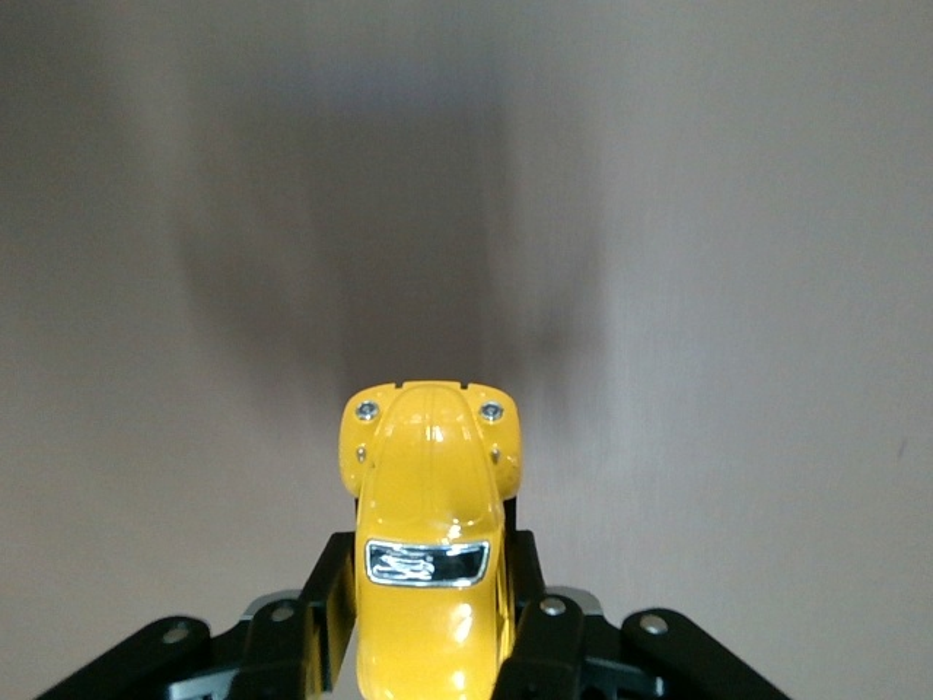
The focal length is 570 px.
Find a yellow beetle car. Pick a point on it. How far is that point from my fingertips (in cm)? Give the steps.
Where the fingertips would meet: at (432, 557), depth ≈ 16.4 cm
Yellow beetle car: at (429, 448), depth ≈ 13.1 cm
Forward = object depth - fingertip depth = 13.1 - 16.4 = -3.3 cm
Right of the fingertips ≈ 0.1 cm
Down from the fingertips ≈ -3.7 cm
Distance = sqrt(forward^2 + right^2 + down^2) = sqrt((-3.3)^2 + 0.1^2 + (-3.7)^2) = 5.0 cm
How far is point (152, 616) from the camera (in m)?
0.217
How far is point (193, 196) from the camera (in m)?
0.181
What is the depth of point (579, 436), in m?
0.191
